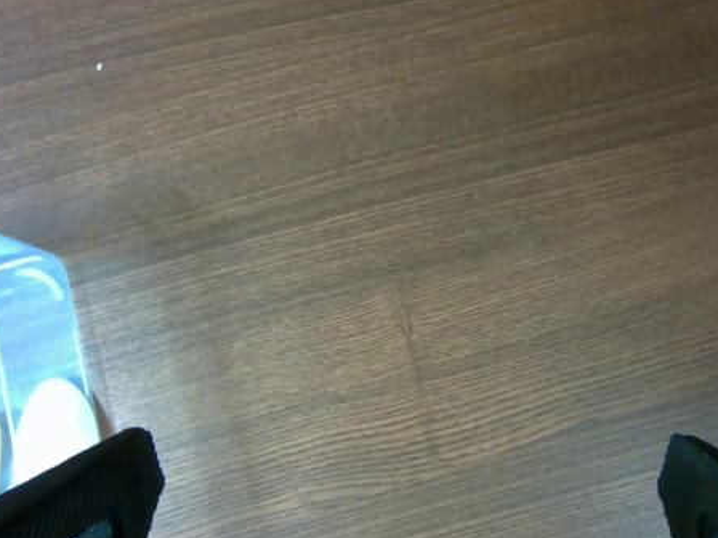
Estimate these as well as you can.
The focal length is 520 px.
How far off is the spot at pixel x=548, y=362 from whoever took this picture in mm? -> Estimated at 266 mm.
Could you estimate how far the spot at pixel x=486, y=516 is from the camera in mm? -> Somewhere near 255 mm.
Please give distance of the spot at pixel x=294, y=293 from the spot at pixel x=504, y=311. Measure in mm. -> About 113 mm.
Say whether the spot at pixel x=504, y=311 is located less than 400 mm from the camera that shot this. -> yes
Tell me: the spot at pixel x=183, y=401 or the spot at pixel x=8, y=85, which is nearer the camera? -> The spot at pixel x=183, y=401 is the nearer one.
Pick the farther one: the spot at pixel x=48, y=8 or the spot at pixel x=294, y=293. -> The spot at pixel x=48, y=8, it's more distant.
